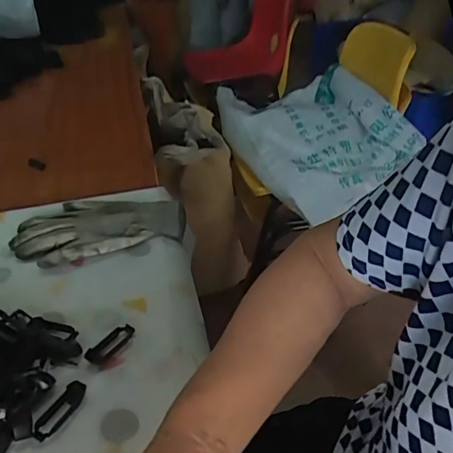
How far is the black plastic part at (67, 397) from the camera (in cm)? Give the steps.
Edge pixels: (83, 383), (35, 438)
True size ~ 6.5 cm
Size in pixels = sqrt((83 - 35)**2 + (438 - 383)**2) = 73 px
Focal length ~ 470 px
Distance from the camera = focal length * true size / size in pixels = 470 * 6.5 / 73 = 41.8 cm
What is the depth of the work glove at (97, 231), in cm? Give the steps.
Edge pixels: (8, 243), (184, 212)
True size ~ 23.6 cm
Size in pixels = sqrt((184 - 8)**2 + (243 - 212)**2) = 179 px
Distance from the camera = focal length * true size / size in pixels = 470 * 23.6 / 179 = 62.0 cm
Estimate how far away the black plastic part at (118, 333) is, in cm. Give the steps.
Edge pixels: (89, 362), (134, 328)
True size ~ 5.7 cm
Size in pixels = sqrt((134 - 89)**2 + (362 - 328)**2) = 56 px
Distance from the camera = focal length * true size / size in pixels = 470 * 5.7 / 56 = 47.8 cm
